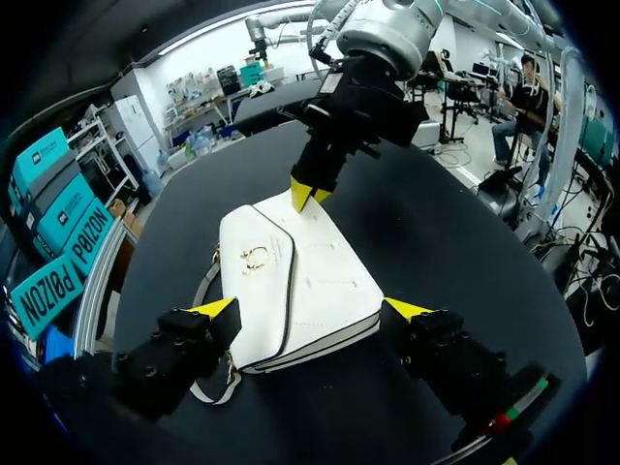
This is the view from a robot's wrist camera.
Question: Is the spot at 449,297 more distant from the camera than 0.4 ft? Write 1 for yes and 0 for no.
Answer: 1

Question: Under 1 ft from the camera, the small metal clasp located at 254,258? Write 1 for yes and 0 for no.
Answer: 1

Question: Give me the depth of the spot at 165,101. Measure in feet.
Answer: Roughly 10.3 ft.

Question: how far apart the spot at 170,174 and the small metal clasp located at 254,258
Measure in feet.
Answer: The distance is about 13.9 ft.

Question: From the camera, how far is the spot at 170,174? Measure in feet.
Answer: Estimated at 10.7 ft.

